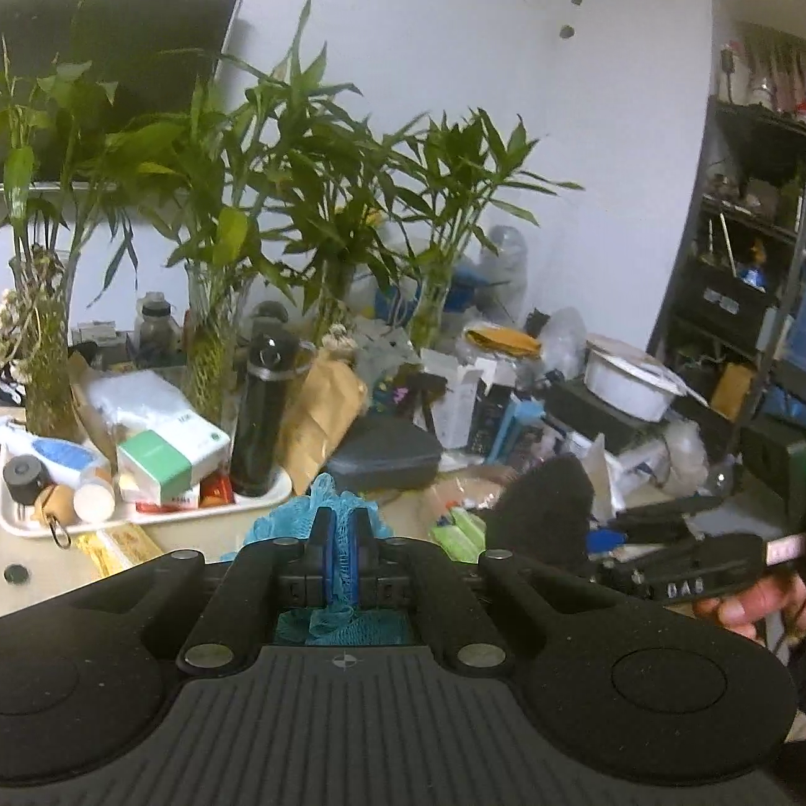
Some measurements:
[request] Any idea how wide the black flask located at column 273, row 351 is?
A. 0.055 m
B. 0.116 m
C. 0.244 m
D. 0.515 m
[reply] A
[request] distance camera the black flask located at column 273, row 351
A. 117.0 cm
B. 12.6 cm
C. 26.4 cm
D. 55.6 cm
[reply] D
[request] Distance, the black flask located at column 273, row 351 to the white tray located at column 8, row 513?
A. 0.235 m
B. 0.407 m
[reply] B
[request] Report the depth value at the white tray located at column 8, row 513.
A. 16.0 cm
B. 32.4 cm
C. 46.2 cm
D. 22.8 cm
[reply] C
